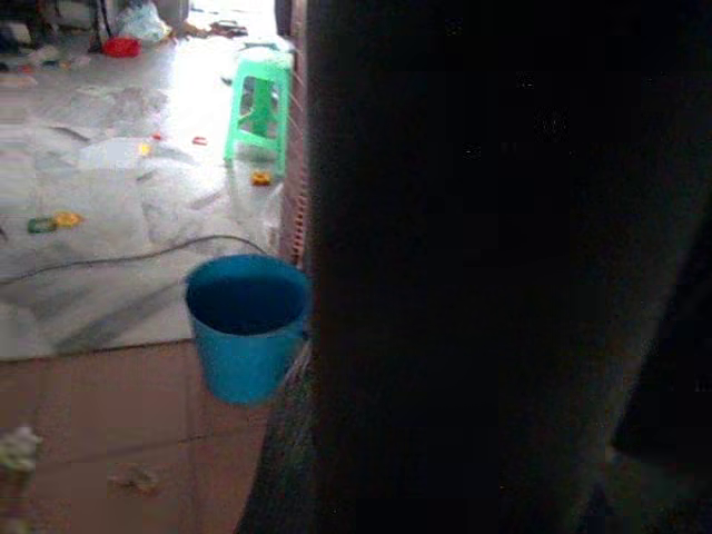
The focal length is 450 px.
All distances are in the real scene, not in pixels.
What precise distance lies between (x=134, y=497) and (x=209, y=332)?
1.044 feet

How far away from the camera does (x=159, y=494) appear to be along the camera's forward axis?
815 millimetres

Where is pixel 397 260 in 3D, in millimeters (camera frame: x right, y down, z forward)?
(6, 0, 61)

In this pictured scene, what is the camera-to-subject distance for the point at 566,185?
0.060 m

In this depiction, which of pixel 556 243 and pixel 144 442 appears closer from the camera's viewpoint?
pixel 556 243

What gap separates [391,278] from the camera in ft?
0.204

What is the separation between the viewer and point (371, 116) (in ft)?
0.196

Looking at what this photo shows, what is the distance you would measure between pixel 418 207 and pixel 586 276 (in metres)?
0.025

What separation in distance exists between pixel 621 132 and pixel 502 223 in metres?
0.019

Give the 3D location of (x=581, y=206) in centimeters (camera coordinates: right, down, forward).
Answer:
(3.0, -0.8, 6.1)

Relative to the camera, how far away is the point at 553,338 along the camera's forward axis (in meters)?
0.061

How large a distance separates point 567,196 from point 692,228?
0.068 ft

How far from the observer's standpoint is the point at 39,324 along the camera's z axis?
3.499 feet

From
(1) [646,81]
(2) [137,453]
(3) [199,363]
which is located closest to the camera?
(1) [646,81]

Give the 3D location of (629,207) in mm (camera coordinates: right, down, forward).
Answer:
(37, -7, 61)

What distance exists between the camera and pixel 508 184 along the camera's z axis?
0.197 ft

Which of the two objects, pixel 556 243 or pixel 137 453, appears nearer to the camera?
pixel 556 243

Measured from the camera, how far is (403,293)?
6.2 centimetres

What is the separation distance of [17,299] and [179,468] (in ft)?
2.090

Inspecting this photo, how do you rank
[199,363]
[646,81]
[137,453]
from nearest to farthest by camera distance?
[646,81] < [137,453] < [199,363]

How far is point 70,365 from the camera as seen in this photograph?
98.4 centimetres

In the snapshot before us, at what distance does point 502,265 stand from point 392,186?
1.8 cm
